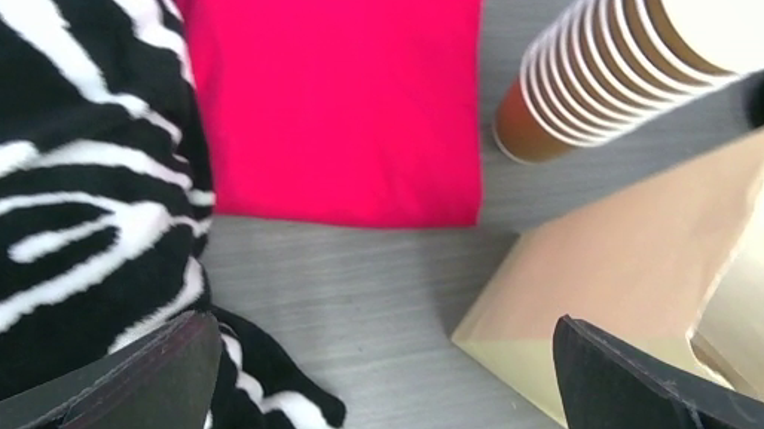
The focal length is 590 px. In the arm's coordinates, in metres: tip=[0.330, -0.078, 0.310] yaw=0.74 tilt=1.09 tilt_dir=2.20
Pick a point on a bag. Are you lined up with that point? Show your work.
Bag: pixel (635, 266)
Where the gripper would land if lowered straight down: (305, 356)
Gap right in the image ≈ 0.133 m
Gap up in the image ≈ 0.034 m
Image right, in the arm's axes = (cos(yaw), sin(yaw)) = (cos(0.74), sin(0.74)) = (0.738, 0.674)
Image up, in the arm's axes = (-sin(yaw), cos(yaw)) = (-0.674, 0.738)
Move = gap right × image right + gap up × image up = 0.133 × (0.738, 0.674) + 0.034 × (-0.674, 0.738) = (0.075, 0.115) m
New position = tip + move = (0.330, -0.078) + (0.075, 0.115) = (0.405, 0.037) m
Length of the move = √(0.075² + 0.115²) = 0.137 m
Lined up (within 0.02 m)? 0.137 ≥ 0.02, so no
